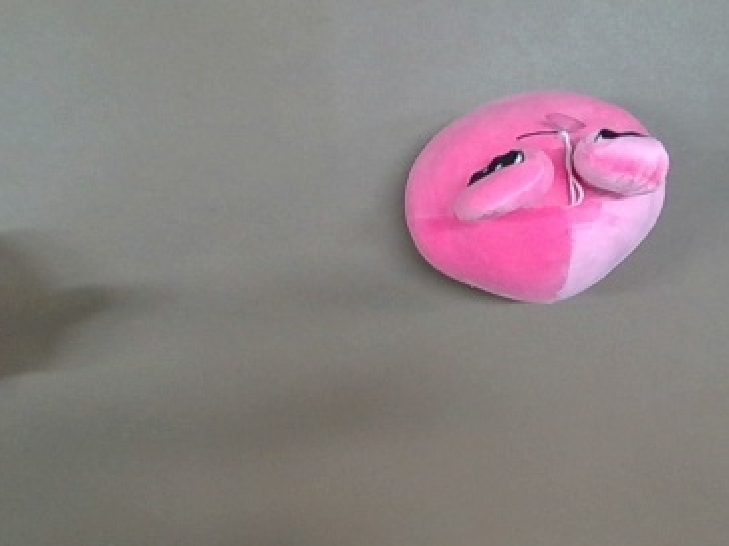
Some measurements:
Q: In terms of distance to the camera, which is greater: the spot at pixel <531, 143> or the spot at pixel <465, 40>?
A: The spot at pixel <465, 40>
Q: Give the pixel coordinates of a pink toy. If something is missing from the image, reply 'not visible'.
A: <537, 197>
